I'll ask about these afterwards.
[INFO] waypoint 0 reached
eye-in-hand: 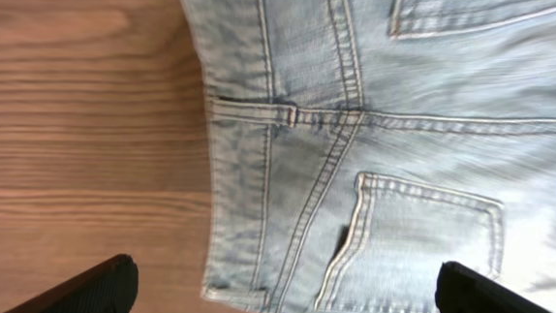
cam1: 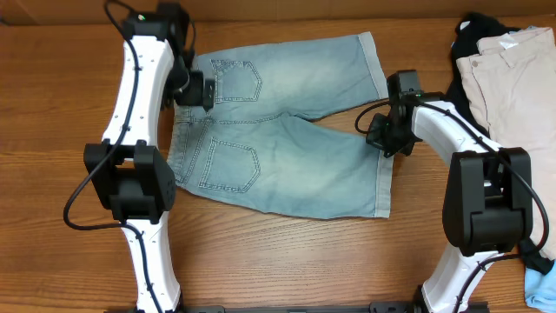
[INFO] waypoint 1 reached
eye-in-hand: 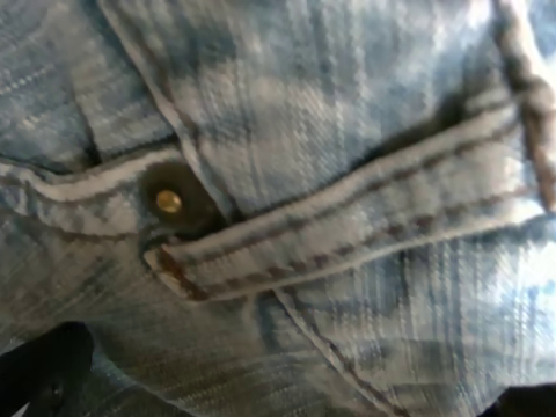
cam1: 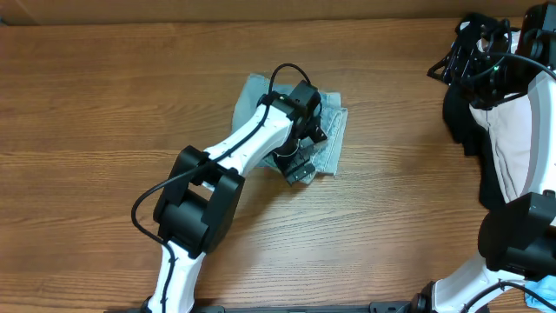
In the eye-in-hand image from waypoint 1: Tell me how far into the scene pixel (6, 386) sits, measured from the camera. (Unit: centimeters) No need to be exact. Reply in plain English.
Pixel (6, 386) sits about 7 centimetres away.

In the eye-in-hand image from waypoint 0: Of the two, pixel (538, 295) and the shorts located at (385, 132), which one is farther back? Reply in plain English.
I think pixel (538, 295).

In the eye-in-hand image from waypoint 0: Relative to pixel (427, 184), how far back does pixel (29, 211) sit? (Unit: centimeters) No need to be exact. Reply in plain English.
4 centimetres, approximately.

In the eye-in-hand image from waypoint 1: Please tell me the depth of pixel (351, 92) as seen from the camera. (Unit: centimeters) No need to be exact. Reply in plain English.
That's 7 centimetres.

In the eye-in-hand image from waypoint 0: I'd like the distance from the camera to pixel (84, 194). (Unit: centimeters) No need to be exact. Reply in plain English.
25 centimetres or so.

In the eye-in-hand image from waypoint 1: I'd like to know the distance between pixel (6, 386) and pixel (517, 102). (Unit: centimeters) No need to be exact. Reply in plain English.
The distance is about 11 centimetres.

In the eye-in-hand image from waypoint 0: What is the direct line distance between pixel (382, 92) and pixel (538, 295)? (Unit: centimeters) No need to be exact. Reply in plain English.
Close to 22 centimetres.

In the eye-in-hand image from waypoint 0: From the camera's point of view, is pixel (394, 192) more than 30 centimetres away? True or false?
False

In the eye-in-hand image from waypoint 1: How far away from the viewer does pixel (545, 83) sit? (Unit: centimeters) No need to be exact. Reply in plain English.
It's roughly 7 centimetres from the lens.

